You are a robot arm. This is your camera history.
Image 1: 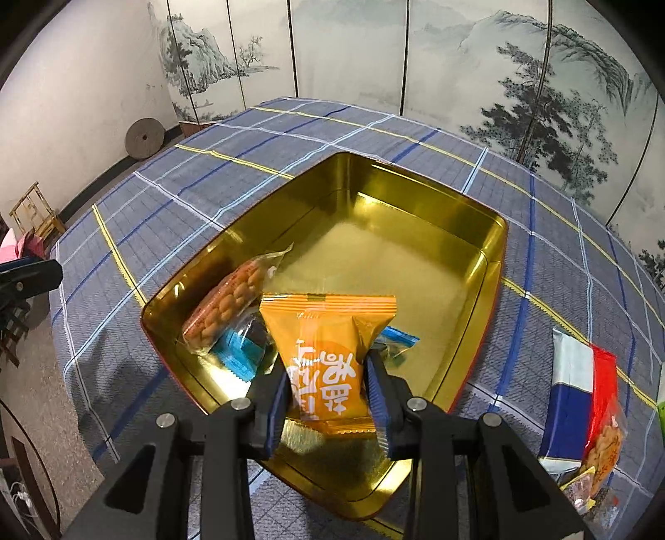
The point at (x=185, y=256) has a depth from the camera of 0.223 metres.
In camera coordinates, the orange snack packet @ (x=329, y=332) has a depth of 0.106 metres.
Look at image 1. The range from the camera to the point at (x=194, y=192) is 0.291 metres.
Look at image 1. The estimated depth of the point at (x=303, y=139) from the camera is 0.361 metres.
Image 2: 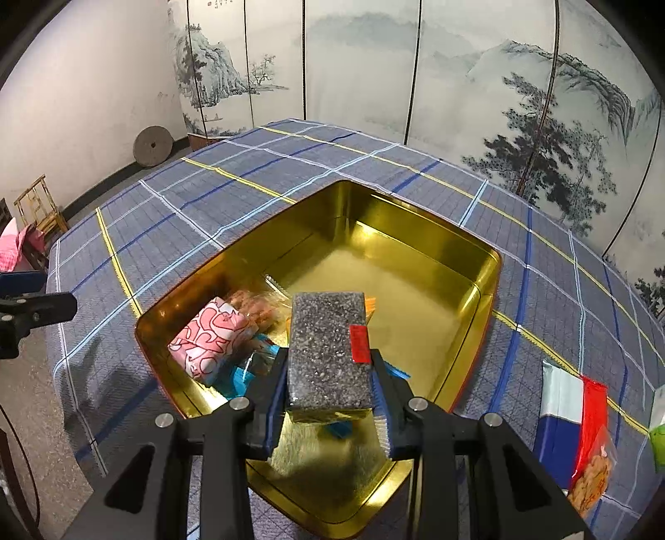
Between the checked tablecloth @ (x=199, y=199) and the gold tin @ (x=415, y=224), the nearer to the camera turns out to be the gold tin.
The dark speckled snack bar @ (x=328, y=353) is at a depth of 0.104 metres.
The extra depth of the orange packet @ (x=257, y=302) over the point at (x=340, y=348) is 0.076 metres.
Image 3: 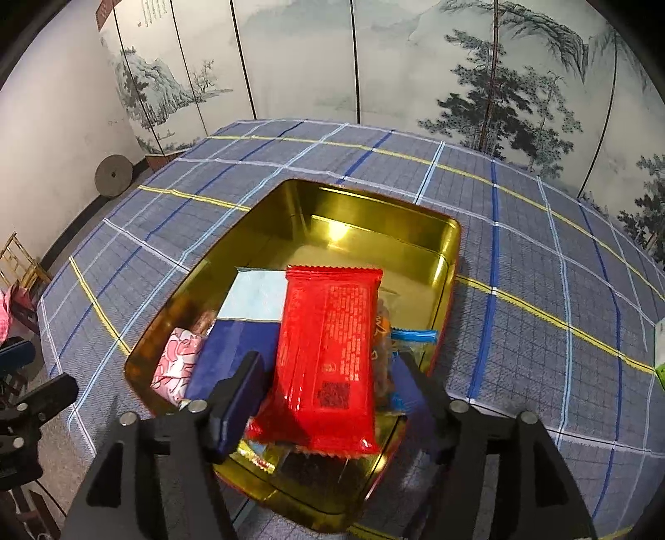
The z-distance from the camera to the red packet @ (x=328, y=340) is 0.128 metres.
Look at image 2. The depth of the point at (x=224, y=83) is 1.131 metres.
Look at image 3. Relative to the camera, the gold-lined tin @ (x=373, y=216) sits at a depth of 0.234 metres.
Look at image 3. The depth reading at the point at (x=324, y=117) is 0.915 metres.
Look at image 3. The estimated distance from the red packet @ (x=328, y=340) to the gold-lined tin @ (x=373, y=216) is 0.149 metres.
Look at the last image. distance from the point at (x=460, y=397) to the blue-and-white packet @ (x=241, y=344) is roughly 0.153 metres
